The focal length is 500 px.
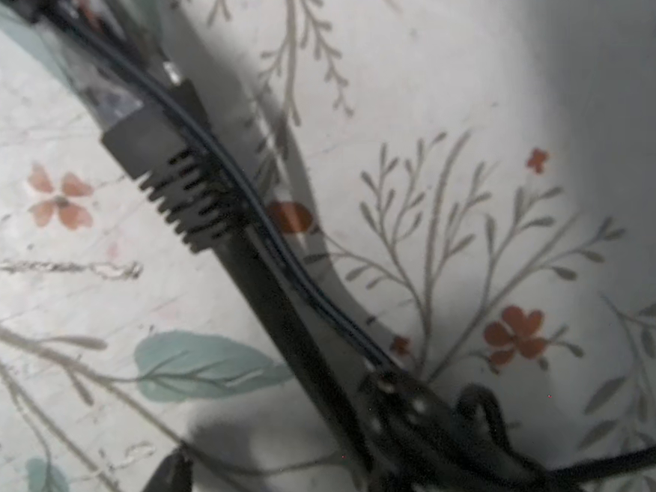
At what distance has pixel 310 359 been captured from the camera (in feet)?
0.31

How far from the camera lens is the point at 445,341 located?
0.10 metres

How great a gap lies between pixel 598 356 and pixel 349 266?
0.06 metres

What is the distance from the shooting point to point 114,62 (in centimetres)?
6.4

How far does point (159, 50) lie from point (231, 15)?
0.01 meters

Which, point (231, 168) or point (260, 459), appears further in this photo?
point (260, 459)

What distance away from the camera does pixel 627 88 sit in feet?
0.30

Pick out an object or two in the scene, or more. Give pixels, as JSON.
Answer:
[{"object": "clear-tipped black cable plug", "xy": [124, 91]}]

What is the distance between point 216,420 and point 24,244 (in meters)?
0.05

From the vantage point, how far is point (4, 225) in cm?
7.8

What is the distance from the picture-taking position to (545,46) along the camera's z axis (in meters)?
0.09

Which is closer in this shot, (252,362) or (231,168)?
(231,168)

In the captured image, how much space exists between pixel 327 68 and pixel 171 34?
0.081 ft

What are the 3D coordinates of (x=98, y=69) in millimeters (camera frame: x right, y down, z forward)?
(-33, -24, 67)

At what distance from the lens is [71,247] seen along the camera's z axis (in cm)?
8.2

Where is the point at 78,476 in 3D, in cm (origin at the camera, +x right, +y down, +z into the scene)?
(-4.9, 4.2, 9.8)

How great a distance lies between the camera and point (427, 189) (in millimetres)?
90
